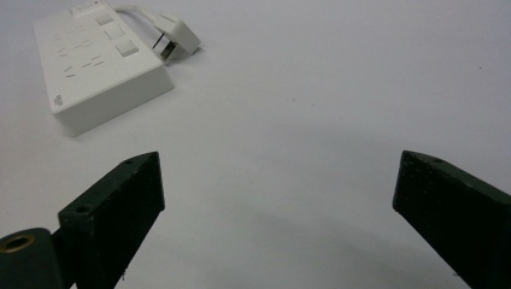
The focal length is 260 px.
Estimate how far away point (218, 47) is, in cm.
25.8
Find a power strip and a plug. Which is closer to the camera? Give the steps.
Power strip: pixel (105, 74), depth ≈ 20.4 cm
Plug: pixel (184, 42), depth ≈ 23.9 cm
Compare the depths: 20.4 < 23.9
Closer: power strip
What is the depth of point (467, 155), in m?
0.14
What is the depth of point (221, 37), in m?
0.27
